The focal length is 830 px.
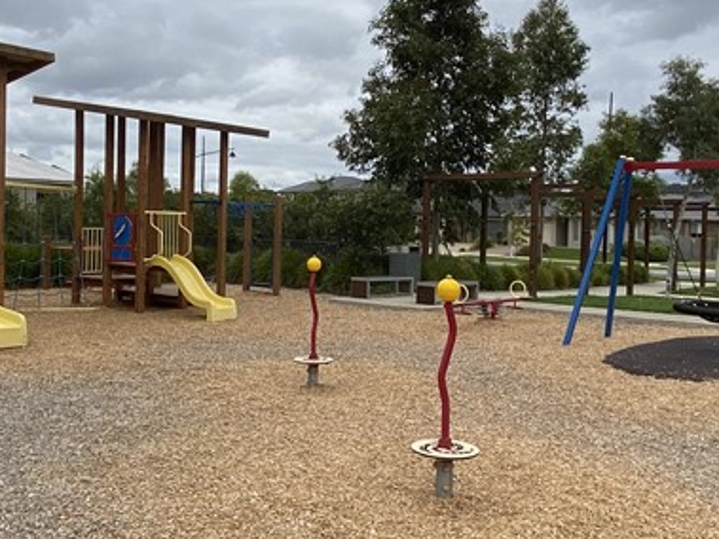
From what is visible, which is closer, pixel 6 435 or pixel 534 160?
pixel 6 435

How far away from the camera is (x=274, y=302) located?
1563 cm

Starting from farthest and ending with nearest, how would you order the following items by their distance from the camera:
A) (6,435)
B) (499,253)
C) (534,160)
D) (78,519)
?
(499,253)
(534,160)
(6,435)
(78,519)

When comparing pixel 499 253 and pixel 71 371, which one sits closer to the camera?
pixel 71 371

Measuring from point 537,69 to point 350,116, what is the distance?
5.84 meters

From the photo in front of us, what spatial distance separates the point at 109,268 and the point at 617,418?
31.1 ft

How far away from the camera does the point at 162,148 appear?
1399cm

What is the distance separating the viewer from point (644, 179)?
79.2ft

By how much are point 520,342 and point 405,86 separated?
29.7ft

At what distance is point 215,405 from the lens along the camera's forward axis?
21.7ft

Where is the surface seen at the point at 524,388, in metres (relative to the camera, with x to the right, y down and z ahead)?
(1.55, 1.11, 7.94)

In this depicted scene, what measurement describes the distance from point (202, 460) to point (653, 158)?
2247 centimetres

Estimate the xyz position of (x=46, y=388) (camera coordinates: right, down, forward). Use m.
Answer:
(-2.81, 1.06, 7.30)

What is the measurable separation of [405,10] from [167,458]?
15.5 m

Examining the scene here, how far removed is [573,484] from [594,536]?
2.61 ft

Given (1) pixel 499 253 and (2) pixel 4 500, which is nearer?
(2) pixel 4 500

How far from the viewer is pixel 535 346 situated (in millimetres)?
10673

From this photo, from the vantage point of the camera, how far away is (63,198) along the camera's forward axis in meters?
21.2

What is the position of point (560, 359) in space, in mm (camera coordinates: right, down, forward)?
(2296, 1027, 9653)

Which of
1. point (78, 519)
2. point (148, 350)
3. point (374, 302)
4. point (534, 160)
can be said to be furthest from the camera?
point (534, 160)

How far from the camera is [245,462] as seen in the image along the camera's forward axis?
5.00m

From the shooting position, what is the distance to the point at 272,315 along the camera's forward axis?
13.5m

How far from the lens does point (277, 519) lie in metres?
4.07
